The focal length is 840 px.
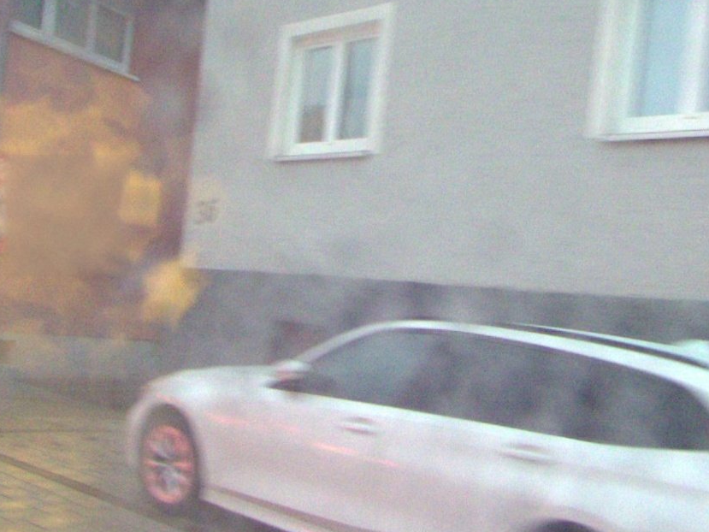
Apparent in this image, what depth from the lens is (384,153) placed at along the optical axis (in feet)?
24.1

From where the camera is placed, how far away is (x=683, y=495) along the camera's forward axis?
3250 millimetres

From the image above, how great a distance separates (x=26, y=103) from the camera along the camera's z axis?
13151mm

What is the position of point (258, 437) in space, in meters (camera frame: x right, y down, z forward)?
(-0.54, 0.94, 4.74)

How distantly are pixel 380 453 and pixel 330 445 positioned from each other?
0.32 metres

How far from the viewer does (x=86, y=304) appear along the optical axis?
46.5 feet

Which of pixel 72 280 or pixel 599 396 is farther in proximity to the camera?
pixel 72 280

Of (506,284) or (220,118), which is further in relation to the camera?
(220,118)

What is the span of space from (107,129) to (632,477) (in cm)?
1258

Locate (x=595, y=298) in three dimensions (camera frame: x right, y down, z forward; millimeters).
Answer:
(1681, 220, 5859)

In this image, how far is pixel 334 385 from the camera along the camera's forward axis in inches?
177

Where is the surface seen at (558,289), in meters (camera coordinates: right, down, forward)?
(1.48, 0.17, 6.08)

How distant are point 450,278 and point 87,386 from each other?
903 centimetres

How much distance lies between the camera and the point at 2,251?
772cm

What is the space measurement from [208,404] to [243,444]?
1.38 ft

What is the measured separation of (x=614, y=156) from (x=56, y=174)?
33.5ft

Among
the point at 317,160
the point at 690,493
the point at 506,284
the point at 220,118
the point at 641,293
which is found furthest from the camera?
the point at 220,118

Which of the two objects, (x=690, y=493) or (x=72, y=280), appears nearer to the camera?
(x=690, y=493)

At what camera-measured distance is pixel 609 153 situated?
600 cm

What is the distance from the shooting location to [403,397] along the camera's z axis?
13.7 feet

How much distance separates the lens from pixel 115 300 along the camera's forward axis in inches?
576

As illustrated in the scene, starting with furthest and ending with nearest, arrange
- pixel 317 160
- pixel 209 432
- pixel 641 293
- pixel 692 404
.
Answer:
pixel 317 160 > pixel 641 293 > pixel 209 432 > pixel 692 404

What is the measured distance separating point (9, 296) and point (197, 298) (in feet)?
18.7
